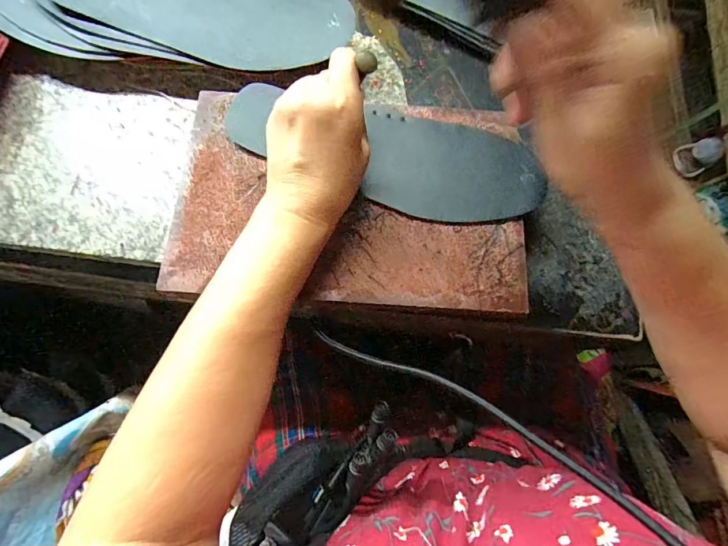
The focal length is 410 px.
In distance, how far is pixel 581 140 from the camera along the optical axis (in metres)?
0.19

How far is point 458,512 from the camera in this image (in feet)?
0.86

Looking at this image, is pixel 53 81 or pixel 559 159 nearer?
pixel 559 159

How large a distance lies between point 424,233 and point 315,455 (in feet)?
0.74

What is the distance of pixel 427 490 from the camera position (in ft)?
1.00

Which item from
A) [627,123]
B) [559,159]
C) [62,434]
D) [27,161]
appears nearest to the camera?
[627,123]

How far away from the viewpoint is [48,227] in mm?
338

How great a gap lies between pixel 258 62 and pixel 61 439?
41.5cm

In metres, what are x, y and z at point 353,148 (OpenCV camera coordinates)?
(-0.007, -0.082, 0.270)

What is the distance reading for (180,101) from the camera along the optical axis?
376mm

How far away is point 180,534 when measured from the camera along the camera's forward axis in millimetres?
214

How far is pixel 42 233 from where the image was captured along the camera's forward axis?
0.34 metres

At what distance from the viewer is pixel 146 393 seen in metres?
0.24

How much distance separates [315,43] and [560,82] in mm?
247

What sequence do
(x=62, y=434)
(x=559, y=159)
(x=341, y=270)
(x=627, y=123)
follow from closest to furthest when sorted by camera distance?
(x=627, y=123), (x=559, y=159), (x=341, y=270), (x=62, y=434)

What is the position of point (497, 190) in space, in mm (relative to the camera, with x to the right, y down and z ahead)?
(109, -67, 332)

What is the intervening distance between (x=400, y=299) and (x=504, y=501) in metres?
0.15

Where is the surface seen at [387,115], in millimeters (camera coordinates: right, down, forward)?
(21, -137, 354)

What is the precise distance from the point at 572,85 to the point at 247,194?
0.784ft

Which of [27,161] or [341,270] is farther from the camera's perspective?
[27,161]

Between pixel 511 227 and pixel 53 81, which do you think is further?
pixel 53 81

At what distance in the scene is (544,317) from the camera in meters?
0.35

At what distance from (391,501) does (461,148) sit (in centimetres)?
28.2
